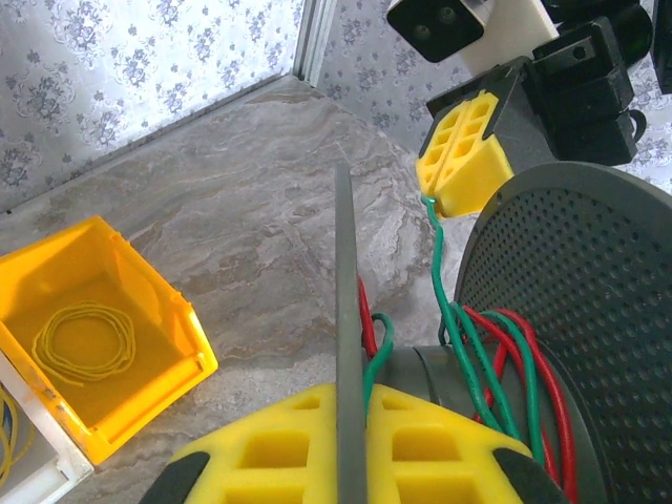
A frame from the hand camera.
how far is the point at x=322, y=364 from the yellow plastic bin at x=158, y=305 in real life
About 17.8 centimeters
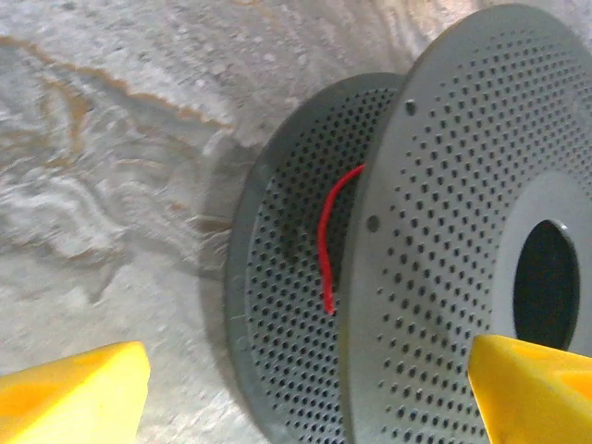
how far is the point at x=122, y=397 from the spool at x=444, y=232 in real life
About 8.5 centimeters
